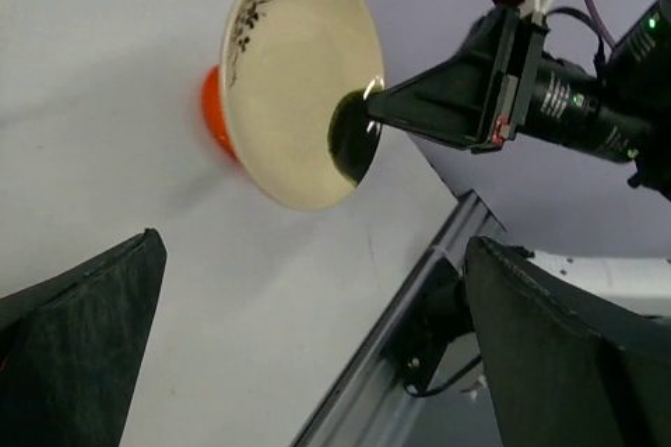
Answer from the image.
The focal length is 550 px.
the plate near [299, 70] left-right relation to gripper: left
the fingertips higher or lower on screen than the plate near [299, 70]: lower
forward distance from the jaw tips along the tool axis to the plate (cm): 18.3
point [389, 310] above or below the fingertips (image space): below
